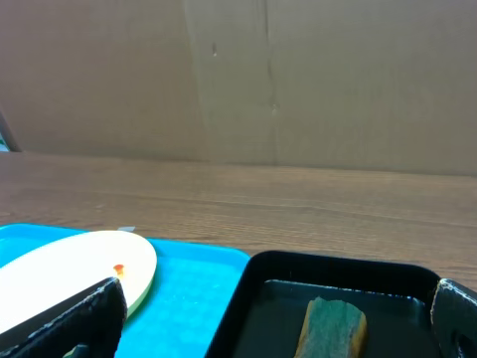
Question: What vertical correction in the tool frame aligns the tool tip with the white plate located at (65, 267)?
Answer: down by 18.9 centimetres

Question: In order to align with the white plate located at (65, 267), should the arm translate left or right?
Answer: left

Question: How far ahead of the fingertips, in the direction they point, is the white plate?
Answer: 23.5 centimetres

